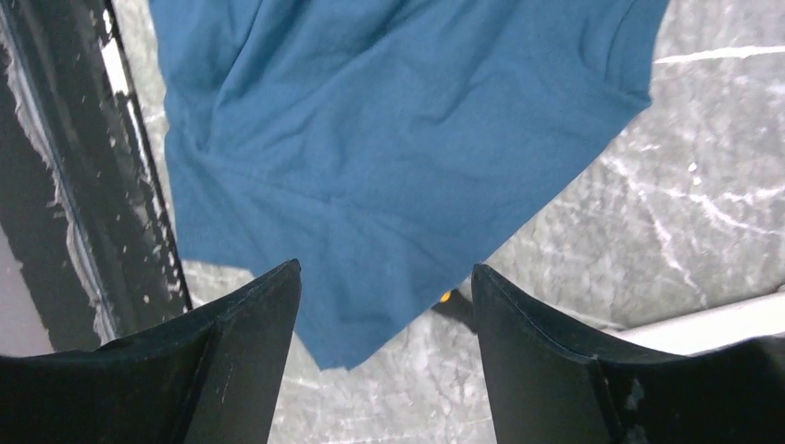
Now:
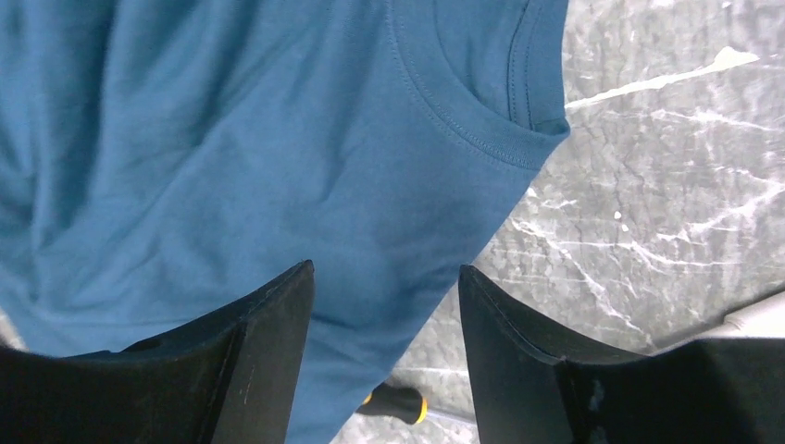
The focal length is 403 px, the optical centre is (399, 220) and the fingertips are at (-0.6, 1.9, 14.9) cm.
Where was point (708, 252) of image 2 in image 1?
[769, 220]
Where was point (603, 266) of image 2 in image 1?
[672, 215]
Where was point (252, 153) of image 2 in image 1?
[404, 65]
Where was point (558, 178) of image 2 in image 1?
[647, 122]
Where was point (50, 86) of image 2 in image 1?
out of view
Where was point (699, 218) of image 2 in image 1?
[764, 184]
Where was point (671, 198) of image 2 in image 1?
[741, 160]
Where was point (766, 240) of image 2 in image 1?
out of view
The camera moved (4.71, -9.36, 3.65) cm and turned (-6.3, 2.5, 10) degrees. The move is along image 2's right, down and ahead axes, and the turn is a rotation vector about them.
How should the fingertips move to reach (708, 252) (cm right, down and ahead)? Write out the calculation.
Same point in image 1: (769, 220)
Lens distortion: small
Corrected for the turn = (769, 220) rotated by (6.3, -2.5, -10) degrees = (734, 115)
Shift in y = 115 - 252 = -137 px
Pixels from centre = 115 - 220 = -105 px
Depth = (focal length × move down - pixels from centre × move ahead) / shift = (403 × (-9.36) - (-105) × 3.65) / (-137) = (-3772.08 - (-383.25)) / (-137) = -3388.83 / (-137) = 24.7 cm
Right of the camera ≈ 19.2 cm
Down from the camera ≈ 2.0 cm
Offset = (right, down, depth) - fingertips = (19.2, 2.0, 24.7) - (-0.6, 1.9, 14.9) = (19.8, 0.1, 9.8) cm
Between the fingers? no
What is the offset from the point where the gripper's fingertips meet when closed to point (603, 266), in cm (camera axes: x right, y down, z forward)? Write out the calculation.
Same point in image 1: (672, 215)
Lens distortion: small
Corrected for the turn = (672, 215) rotated by (6.3, -2.5, -10) degrees = (642, 126)
Shift in y = 126 - 266 = -140 px
Pixels from centre = 126 - 220 = -94 px
Depth = (focal length × move down - pixels from centre × move ahead) / shift = (403 × (-9.36) - (-94) × 3.65) / (-140) = (-3772.08 - (-343.1)) / (-140) = -3428.98 / (-140) = 24.5 cm
Right of the camera = (x - centre x) × depth / focal length = (603 - 399) × 24.5 / 403 = 12.4 cm
Down from the camera = (y - centre y) × depth / focal length = (266 - 220) × 24.5 / 403 = 2.8 cm
Offset = (right, down, depth) - fingertips = (12.4, 2.8, 24.5) - (-0.6, 1.9, 14.9) = (13.0, 0.9, 9.6) cm
Between the fingers? no
